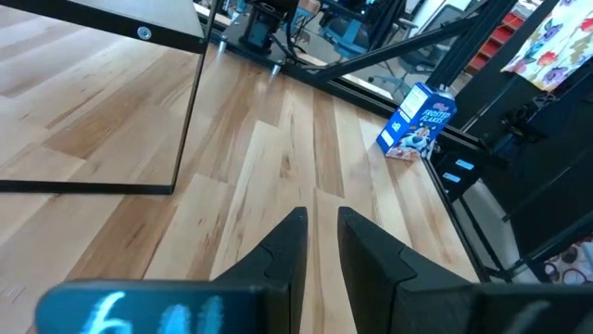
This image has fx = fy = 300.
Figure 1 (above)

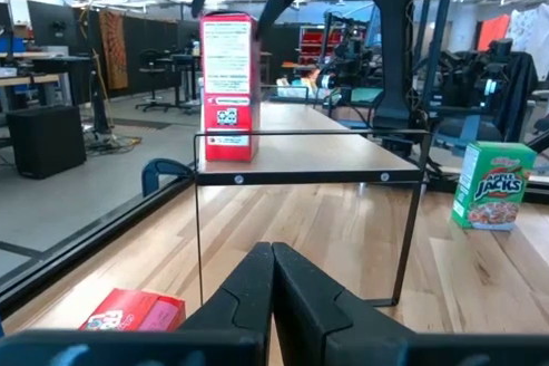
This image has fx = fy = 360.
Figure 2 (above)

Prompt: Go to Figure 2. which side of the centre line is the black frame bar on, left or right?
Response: Right.

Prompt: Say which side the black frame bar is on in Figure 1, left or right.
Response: Left.

